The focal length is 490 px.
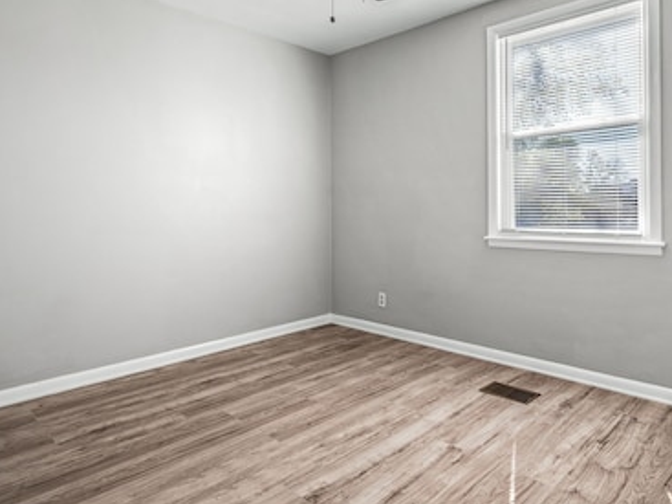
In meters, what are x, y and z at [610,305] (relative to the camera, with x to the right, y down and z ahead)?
(1.75, 0.33, 2.99)

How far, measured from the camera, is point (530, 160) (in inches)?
133

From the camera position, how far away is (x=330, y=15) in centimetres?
381

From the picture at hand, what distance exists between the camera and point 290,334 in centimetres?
467

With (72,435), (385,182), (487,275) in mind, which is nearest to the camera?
(72,435)

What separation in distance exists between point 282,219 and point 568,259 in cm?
252

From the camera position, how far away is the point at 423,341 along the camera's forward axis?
4204 millimetres

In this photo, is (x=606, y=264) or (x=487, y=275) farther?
(x=487, y=275)

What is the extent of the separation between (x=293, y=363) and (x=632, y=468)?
91.8 inches

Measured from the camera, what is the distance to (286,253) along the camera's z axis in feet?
15.3

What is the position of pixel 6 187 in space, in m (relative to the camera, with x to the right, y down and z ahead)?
(-1.95, -0.41, 3.20)

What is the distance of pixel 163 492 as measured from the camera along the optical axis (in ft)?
7.42

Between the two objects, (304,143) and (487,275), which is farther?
(304,143)

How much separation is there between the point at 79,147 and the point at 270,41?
1878 millimetres

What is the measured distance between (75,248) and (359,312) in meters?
2.41

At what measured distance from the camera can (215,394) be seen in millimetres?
3314

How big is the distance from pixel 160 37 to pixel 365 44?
5.88ft

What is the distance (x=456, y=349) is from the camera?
3940 mm

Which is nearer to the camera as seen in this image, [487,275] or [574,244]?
[574,244]

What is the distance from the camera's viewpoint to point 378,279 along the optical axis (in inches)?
180

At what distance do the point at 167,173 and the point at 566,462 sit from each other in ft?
10.6

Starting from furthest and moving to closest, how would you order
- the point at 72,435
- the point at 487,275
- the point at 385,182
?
the point at 385,182 > the point at 487,275 > the point at 72,435

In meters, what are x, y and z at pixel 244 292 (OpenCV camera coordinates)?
(-0.75, 0.32, 4.39)
